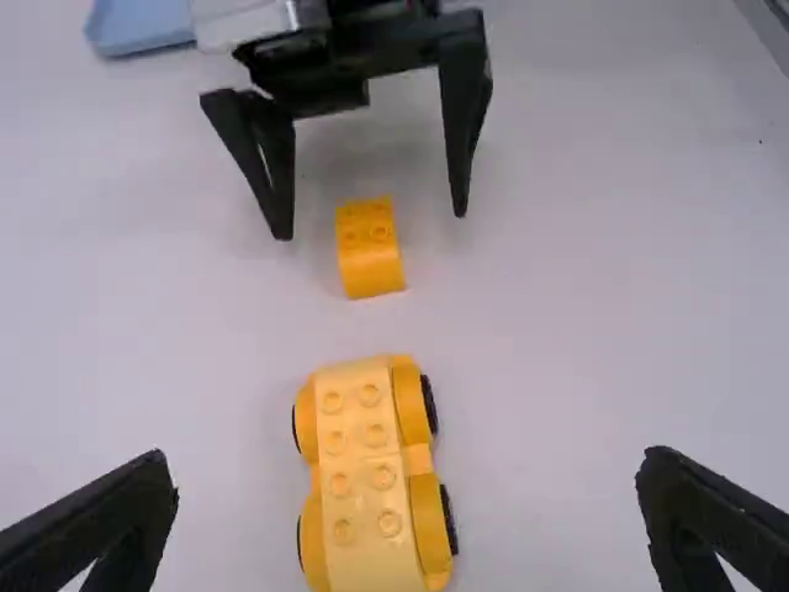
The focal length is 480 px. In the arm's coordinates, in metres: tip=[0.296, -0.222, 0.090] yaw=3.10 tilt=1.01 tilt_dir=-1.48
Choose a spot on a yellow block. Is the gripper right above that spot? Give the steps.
Yellow block: pixel (367, 252)
Spot straight below the gripper: (468, 532)
Offset right in the image ≈ -0.040 m
Offset up in the image ≈ 0.130 m
Image right, in the arm's axes = (cos(yaw), sin(yaw)) = (cos(3.10), sin(3.10)) = (-0.999, 0.042)
Image up, in the arm's axes = (-sin(yaw), cos(yaw)) = (-0.042, -0.999)
Move = offset right × image right + offset up × image up = -0.040 × (-0.999, 0.042) + 0.130 × (-0.042, -0.999) = (0.035, -0.132) m
New position = tip + move = (0.296, -0.222) + (0.035, -0.132) = (0.331, -0.354) m
Length of the move = √(0.035² + (-0.132)²) = 0.137 m
Lined up (within 0.02 m)? 0.137 ≥ 0.02, so no
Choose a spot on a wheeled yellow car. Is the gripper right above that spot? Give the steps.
Wheeled yellow car: pixel (376, 524)
Spot straight below the gripper: (468, 532)
Offset right in the image ≈ -0.029 m
Offset up in the image ≈ 0.000 m
Image right, in the arm's axes = (cos(yaw), sin(yaw)) = (cos(3.10), sin(3.10)) = (-0.999, 0.042)
Image up, in the arm's axes = (-sin(yaw), cos(yaw)) = (-0.042, -0.999)
Move = offset right × image right + offset up × image up = -0.029 × (-0.999, 0.042) + 0.000 × (-0.042, -0.999) = (0.029, -0.001) m
New position = tip + move = (0.296, -0.222) + (0.029, -0.001) = (0.325, -0.223) m
Length of the move = √(0.029² + (-0.001)²) = 0.029 m
Lined up (within 0.02 m)? 0.029 ≥ 0.02, so no
